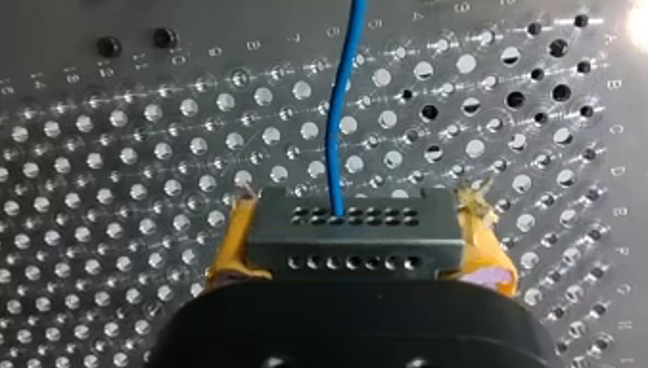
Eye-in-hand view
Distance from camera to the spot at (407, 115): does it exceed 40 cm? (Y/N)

N.

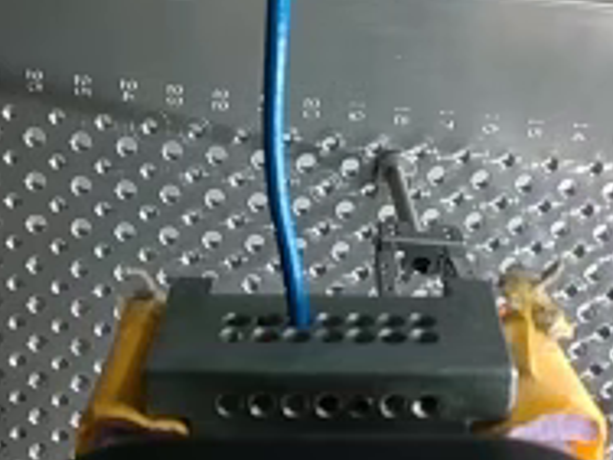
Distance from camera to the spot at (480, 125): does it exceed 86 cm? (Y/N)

N.

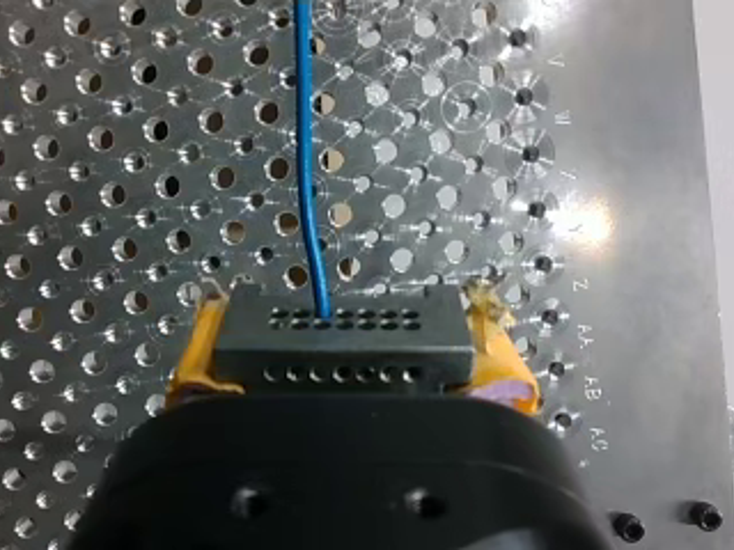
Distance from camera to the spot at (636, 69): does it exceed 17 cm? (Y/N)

Y.

